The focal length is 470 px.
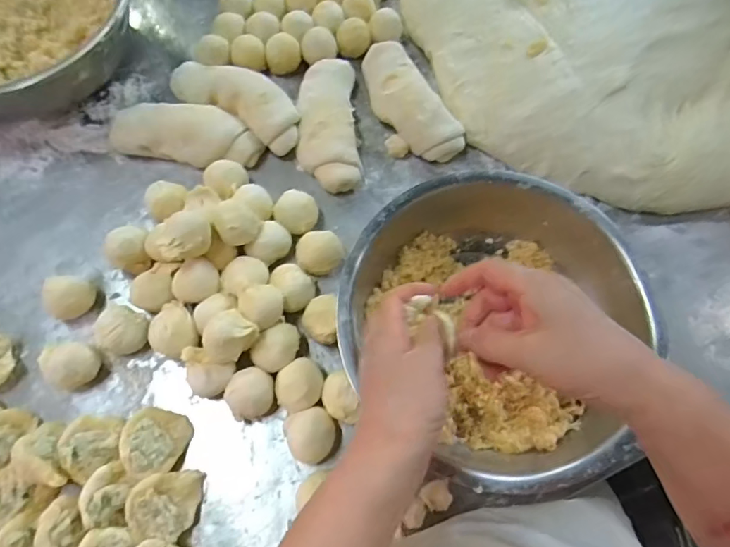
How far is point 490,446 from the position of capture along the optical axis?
0.426m

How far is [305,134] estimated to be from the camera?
0.523 metres

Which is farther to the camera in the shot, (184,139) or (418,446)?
(184,139)

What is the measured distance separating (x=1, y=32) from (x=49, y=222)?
0.725 feet

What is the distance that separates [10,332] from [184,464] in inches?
8.71

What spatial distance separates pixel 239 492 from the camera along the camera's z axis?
1.510 ft

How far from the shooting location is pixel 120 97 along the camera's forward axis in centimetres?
56.2

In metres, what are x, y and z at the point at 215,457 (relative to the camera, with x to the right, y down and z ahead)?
(-0.146, 0.179, 0.457)

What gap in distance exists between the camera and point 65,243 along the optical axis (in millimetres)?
507

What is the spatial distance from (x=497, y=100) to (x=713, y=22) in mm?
280

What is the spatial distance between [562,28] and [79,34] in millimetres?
527

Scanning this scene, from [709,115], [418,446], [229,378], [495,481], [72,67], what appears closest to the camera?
[418,446]

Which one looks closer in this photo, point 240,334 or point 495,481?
point 495,481

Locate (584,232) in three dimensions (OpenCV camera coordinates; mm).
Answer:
(216, -40, 463)

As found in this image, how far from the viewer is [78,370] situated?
1.417ft

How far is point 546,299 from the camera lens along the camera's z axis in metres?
0.295

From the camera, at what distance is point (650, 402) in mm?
254

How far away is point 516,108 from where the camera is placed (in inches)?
20.66

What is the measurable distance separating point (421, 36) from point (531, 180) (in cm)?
26.9

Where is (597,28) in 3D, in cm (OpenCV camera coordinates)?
(26.8, -28.1, 54.0)

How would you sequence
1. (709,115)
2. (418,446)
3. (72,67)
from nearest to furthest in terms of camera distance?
(418,446) → (72,67) → (709,115)

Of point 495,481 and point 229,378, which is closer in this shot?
point 495,481

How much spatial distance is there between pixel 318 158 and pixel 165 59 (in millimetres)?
268
